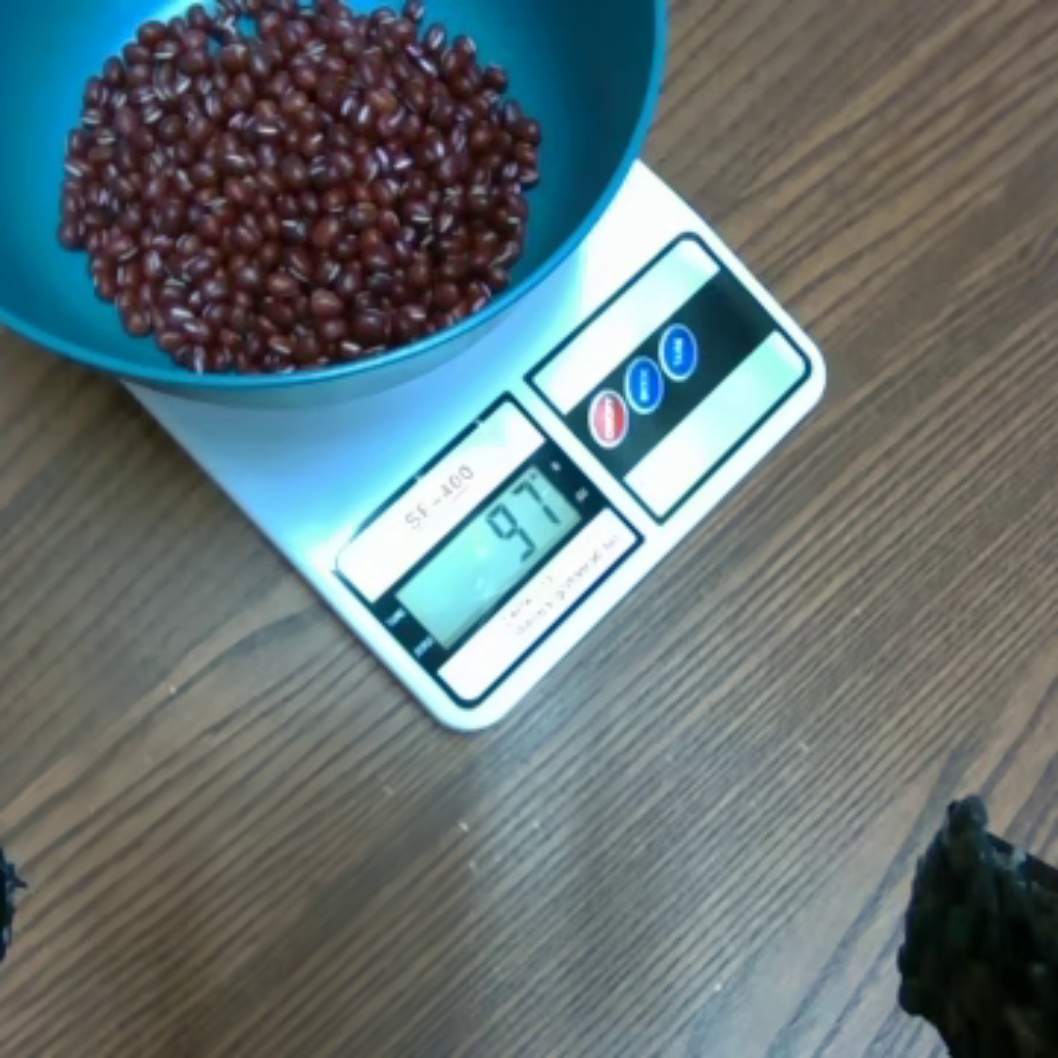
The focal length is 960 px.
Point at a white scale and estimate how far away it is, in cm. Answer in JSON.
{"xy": [474, 501], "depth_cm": 25.7}
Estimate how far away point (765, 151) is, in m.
0.30
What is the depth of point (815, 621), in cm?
27.7
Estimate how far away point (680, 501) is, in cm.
26.6
